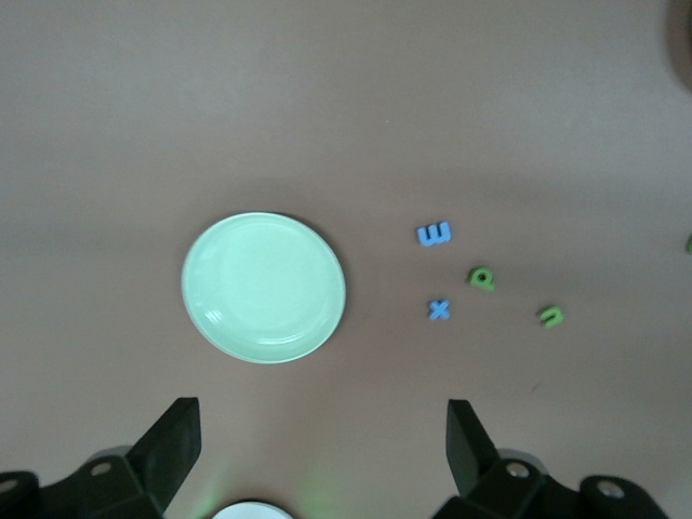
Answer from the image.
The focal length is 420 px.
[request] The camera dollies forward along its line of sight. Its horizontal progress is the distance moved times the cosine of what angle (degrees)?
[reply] 72°
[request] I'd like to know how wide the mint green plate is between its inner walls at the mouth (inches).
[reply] 7.5 inches
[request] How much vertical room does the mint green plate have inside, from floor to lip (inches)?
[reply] 0.9 inches
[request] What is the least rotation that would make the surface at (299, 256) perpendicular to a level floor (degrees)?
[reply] 88°
